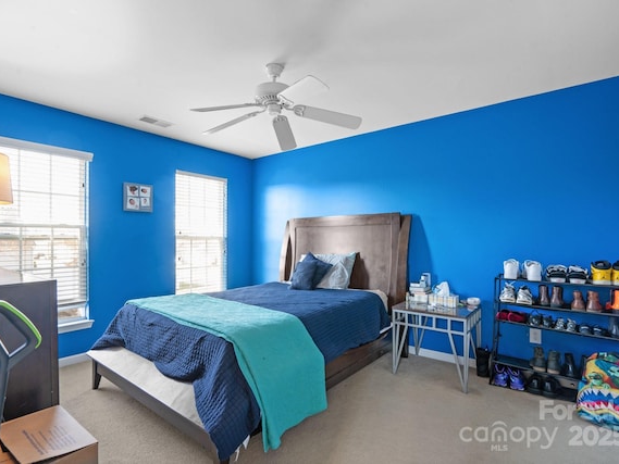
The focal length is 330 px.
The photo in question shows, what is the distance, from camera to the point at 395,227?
3.92 meters

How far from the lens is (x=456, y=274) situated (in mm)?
3564

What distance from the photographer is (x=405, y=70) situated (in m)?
2.63

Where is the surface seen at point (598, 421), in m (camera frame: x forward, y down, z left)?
(2.36, 1.32, -2.01)

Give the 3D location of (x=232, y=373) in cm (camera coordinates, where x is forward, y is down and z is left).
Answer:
(190, 81, 44)

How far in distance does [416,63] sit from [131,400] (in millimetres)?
3422

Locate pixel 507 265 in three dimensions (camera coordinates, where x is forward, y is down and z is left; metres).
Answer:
(3.04, 0.30, -1.77)

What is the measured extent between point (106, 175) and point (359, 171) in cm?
299

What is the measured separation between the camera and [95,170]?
3647mm

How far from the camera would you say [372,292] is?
12.0 feet

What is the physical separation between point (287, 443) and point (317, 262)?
2.10 m

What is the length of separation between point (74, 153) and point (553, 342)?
16.3 feet

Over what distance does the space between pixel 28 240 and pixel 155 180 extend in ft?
4.76

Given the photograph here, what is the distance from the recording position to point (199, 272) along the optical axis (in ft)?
15.7

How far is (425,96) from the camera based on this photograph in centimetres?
312

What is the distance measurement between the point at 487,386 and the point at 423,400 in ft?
2.28

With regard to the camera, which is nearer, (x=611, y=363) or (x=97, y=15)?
(x=97, y=15)

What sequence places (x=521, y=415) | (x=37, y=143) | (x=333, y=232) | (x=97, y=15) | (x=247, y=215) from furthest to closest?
(x=247, y=215) > (x=333, y=232) > (x=37, y=143) > (x=521, y=415) > (x=97, y=15)

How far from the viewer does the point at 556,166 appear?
9.93 feet

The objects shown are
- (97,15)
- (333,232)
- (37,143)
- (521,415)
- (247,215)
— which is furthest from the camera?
(247,215)

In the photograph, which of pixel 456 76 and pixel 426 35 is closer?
pixel 426 35

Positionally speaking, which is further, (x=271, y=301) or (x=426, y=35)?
(x=271, y=301)

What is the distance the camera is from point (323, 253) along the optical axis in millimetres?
4461
